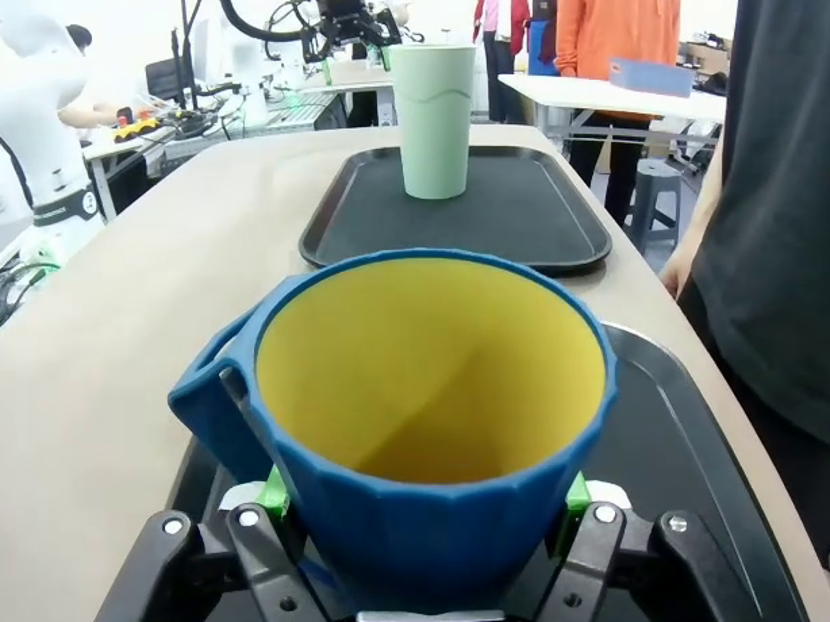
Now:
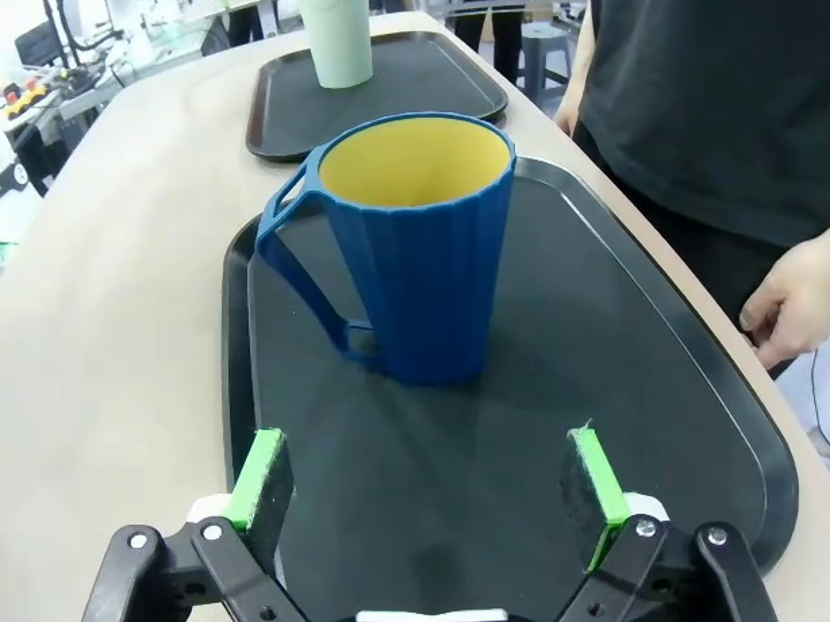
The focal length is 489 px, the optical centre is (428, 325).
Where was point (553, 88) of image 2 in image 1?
[660, 231]
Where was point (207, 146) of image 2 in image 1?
[264, 233]
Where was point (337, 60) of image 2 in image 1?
[426, 164]
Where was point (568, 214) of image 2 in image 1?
[660, 416]
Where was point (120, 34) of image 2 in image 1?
[238, 88]
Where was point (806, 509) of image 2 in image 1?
out of view
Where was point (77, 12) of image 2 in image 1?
[204, 56]
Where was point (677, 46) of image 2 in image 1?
[824, 206]
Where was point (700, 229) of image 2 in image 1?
[811, 442]
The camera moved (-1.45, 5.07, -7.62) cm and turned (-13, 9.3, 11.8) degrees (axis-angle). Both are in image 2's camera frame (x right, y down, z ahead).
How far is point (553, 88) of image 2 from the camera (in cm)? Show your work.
In image 1: (660, 231)
Lens distortion: too large to triangulate
Depth by eye ≈ 223.5 cm
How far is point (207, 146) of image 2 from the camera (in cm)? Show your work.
In image 1: (264, 233)
Lens distortion: too large to triangulate
Depth by eye ≈ 47.8 cm
